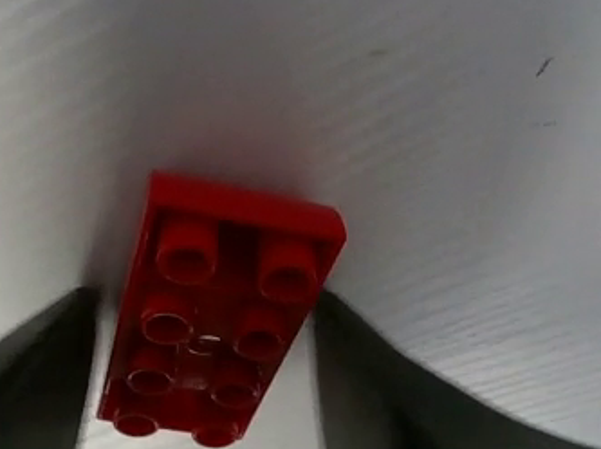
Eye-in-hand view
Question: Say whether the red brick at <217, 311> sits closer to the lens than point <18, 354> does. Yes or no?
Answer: No.

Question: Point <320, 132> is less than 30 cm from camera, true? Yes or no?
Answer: Yes.

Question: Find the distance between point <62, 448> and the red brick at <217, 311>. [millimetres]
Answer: 37

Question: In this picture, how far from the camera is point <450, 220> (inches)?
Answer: 5.4

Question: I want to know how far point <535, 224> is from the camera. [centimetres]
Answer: 13.9

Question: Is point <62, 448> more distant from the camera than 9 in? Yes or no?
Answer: No.

